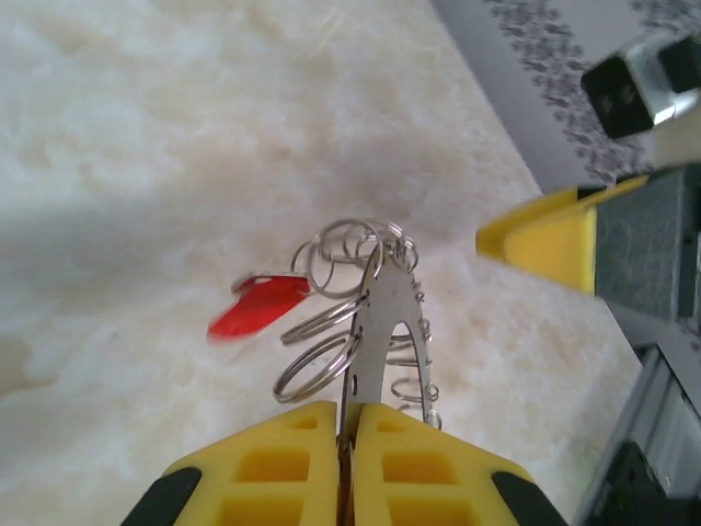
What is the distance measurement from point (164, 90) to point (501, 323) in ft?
1.08

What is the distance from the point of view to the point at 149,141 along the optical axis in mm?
255

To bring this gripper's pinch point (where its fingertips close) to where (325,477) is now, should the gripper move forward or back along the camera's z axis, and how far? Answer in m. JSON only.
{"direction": "back", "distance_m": 0.031}

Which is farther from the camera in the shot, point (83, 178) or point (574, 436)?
point (574, 436)

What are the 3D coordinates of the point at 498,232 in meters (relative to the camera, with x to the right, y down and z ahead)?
(0.084, -0.018, 0.233)

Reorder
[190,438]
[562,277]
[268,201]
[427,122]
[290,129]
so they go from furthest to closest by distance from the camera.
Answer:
[427,122]
[290,129]
[268,201]
[190,438]
[562,277]

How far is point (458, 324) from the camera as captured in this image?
1.175ft

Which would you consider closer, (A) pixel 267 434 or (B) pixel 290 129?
(A) pixel 267 434

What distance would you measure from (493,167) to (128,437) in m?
0.47

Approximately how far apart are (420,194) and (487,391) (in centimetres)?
18.1

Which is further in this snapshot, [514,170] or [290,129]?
[514,170]

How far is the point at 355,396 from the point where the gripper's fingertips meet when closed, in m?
0.009

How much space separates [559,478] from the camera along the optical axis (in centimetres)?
35.8

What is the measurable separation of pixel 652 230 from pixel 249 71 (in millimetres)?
286

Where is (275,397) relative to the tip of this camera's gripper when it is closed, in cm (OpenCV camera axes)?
(-3.7, 3.5, 13.4)

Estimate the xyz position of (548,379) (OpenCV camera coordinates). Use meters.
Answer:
(0.193, 0.107, 0.404)

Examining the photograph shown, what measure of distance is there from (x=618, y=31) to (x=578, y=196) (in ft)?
1.49

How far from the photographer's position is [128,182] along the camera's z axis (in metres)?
0.24

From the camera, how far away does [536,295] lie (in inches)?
17.87

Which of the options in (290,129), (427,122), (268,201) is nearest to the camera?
(268,201)

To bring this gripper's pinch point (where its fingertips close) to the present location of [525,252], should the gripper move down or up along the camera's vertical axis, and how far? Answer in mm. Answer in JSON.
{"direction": "up", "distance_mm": 40}

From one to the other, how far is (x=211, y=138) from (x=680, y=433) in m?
0.63

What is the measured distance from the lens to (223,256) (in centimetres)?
25.5

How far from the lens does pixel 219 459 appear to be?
67 mm

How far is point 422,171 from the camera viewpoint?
417 millimetres

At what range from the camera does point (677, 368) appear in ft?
1.91

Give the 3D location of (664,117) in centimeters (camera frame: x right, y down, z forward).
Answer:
(14.7, -6.8, 19.5)
